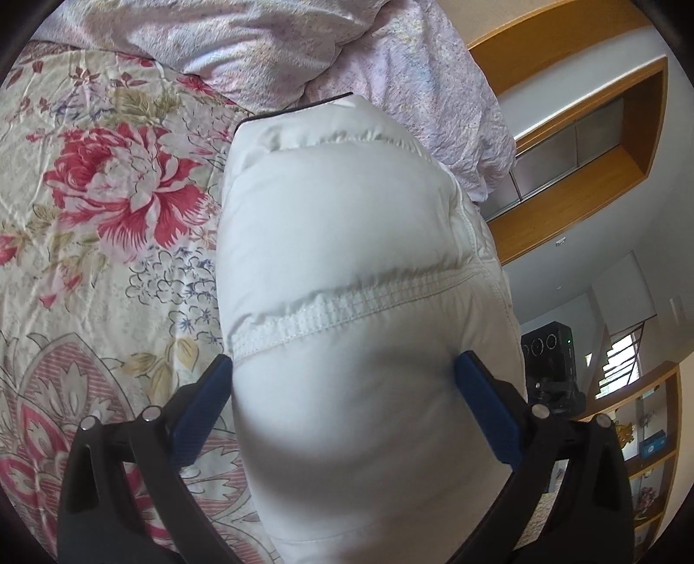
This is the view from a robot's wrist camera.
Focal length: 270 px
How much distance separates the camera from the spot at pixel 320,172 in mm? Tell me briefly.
112 mm or so.
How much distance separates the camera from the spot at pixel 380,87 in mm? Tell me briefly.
303 mm or so.
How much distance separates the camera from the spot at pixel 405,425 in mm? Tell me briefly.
89 mm or so.
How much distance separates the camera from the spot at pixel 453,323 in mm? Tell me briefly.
112 mm or so.
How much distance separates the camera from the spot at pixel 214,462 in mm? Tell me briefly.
96 mm or so.
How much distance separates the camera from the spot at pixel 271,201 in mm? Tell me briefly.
111 mm or so.
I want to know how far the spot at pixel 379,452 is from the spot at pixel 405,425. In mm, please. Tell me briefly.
14 mm
